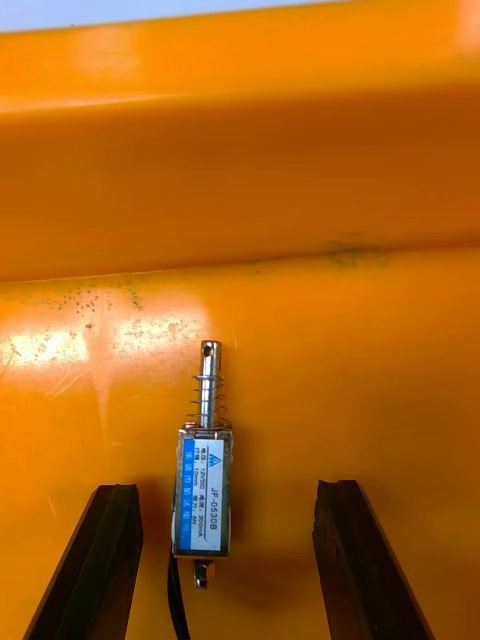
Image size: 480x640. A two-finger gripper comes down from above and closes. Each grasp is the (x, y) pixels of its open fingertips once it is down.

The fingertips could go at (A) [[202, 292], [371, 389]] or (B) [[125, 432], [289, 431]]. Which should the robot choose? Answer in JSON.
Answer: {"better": "B", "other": "misses"}

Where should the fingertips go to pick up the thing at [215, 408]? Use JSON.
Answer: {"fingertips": [[143, 436], [272, 440]]}

